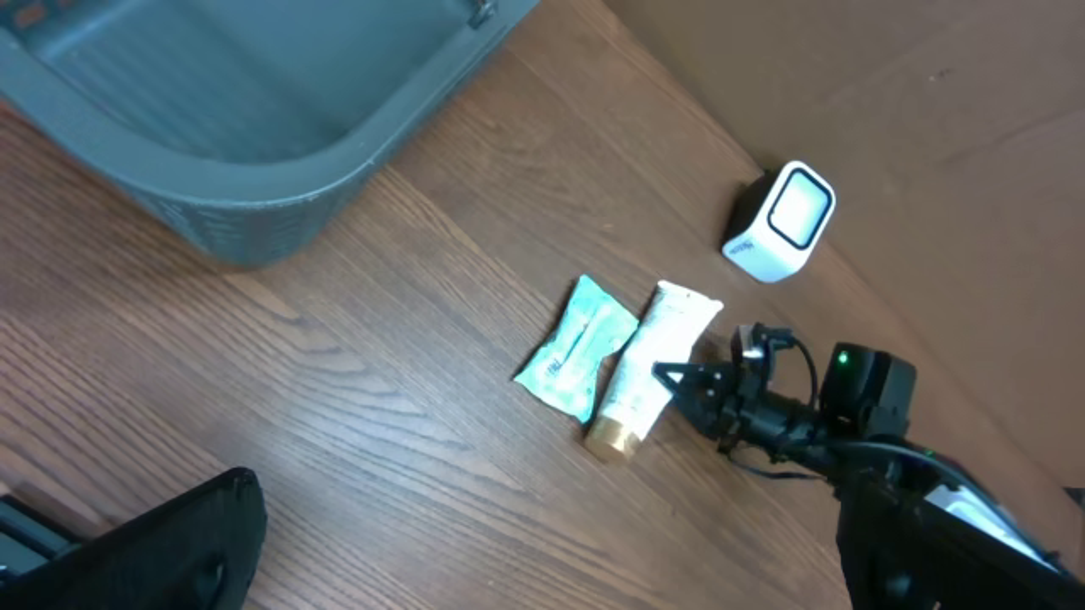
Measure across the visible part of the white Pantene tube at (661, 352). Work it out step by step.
True size ~ 20.8 cm
Endpoints: (607, 460), (692, 292)
Apparent size = sqrt((692 - 607)**2 + (460 - 292)**2) = 188 px
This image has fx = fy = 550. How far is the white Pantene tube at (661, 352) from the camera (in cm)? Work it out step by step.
Depth = focal length * true size / apparent size = 550 * 20.8 / 188 = 60.9 cm
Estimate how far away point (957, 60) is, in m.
0.55
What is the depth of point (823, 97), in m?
0.65
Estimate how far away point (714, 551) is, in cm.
59.1
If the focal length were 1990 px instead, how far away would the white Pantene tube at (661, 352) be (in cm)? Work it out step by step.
Depth = focal length * true size / apparent size = 1990 * 20.8 / 188 = 220.2 cm
